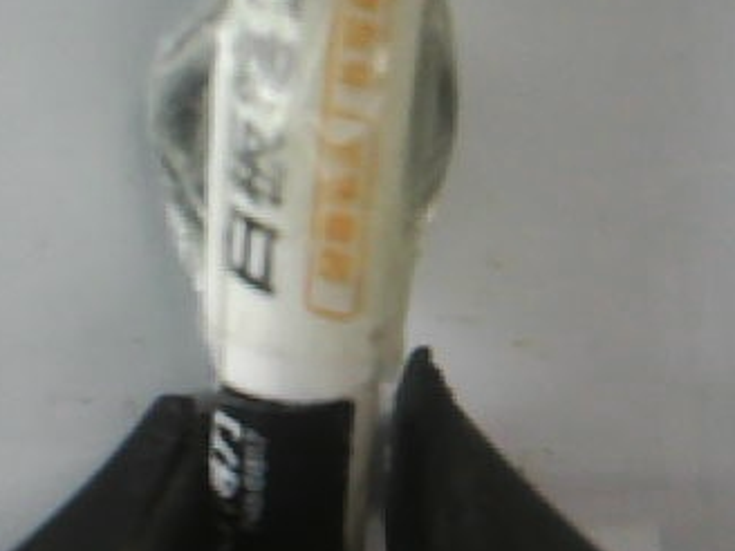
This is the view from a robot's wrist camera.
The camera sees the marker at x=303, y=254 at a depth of 4 in.
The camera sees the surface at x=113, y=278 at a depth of 4 in.
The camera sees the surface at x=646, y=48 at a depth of 4 in.
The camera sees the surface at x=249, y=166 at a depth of 4 in.
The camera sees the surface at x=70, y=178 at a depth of 4 in.
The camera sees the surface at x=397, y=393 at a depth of 5 in.
